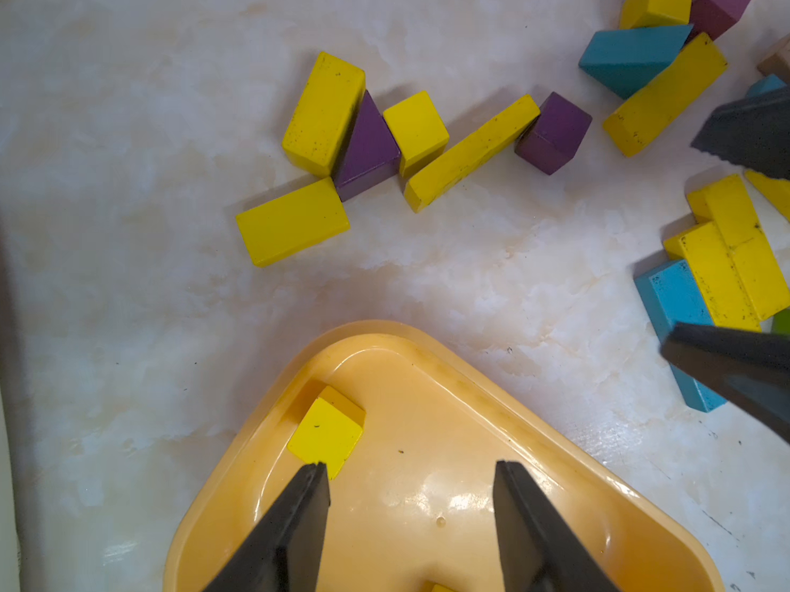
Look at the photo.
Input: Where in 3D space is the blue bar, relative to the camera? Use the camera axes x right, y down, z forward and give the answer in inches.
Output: (6.9, 0.5, 9.1)
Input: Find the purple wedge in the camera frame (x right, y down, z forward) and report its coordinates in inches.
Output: (-0.9, -2.9, 8.0)
